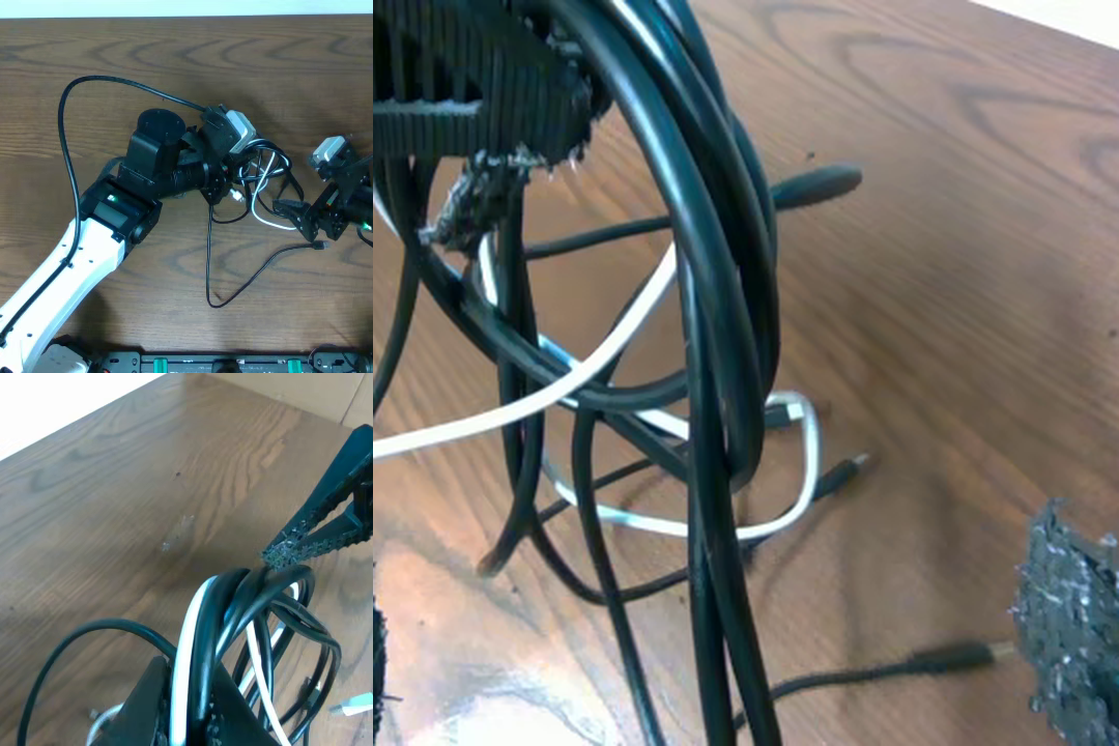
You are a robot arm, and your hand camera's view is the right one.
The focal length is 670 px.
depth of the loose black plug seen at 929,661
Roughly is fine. around 11 in
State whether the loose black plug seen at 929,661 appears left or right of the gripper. right
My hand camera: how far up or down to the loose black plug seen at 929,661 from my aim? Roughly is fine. 6 in down
